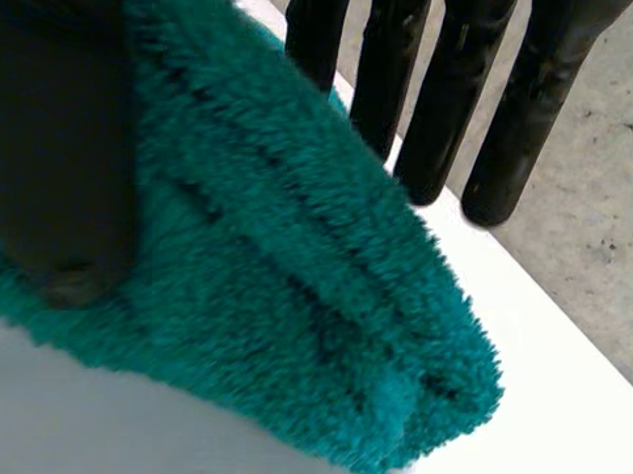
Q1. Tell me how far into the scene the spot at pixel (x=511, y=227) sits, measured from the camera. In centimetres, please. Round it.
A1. 55 centimetres.

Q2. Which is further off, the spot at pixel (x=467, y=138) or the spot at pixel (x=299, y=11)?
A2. The spot at pixel (x=467, y=138).

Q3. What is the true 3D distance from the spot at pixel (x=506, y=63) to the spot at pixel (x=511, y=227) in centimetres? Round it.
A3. 18 centimetres.

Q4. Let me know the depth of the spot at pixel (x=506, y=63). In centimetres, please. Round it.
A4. 56 centimetres.

